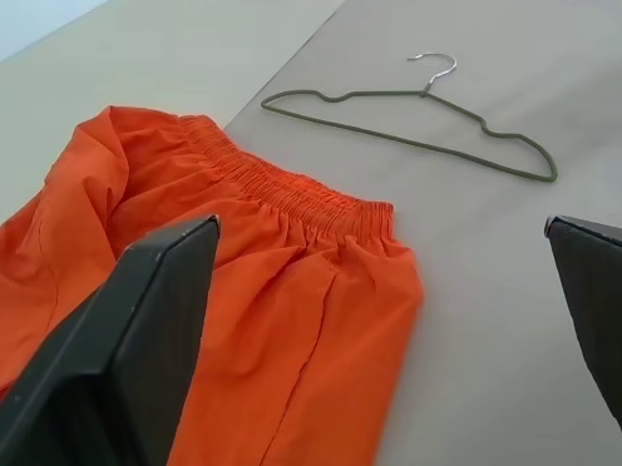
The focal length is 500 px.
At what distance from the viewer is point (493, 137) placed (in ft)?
1.359

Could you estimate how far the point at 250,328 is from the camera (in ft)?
0.937

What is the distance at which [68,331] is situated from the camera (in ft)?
0.217

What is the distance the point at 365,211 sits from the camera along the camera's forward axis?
340mm

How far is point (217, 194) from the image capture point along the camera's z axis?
0.370 meters

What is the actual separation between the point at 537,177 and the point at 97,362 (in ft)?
1.210

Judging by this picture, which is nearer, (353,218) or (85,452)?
(85,452)

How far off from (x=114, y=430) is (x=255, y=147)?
39.8 centimetres

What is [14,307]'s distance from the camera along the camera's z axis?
30.3 cm

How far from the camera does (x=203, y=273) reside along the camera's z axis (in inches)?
3.79

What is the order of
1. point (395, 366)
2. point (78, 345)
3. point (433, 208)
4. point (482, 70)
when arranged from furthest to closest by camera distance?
point (482, 70) > point (433, 208) > point (395, 366) > point (78, 345)

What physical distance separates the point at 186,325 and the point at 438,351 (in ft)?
0.720

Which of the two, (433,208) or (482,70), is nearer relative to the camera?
(433,208)

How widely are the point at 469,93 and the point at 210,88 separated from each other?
0.281 meters

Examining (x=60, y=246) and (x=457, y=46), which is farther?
(x=457, y=46)

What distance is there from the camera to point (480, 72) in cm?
49.8

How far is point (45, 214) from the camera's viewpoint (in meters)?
0.322

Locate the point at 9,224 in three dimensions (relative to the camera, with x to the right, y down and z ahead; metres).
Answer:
(-0.196, -0.006, 0.331)

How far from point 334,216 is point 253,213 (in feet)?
0.185

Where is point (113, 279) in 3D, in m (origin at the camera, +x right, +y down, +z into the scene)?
(-0.028, 0.007, 0.073)

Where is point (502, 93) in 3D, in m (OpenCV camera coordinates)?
(0.185, -0.135, 0.465)

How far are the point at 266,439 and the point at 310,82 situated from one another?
0.389 metres

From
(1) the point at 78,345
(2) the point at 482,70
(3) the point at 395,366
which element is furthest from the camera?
(2) the point at 482,70
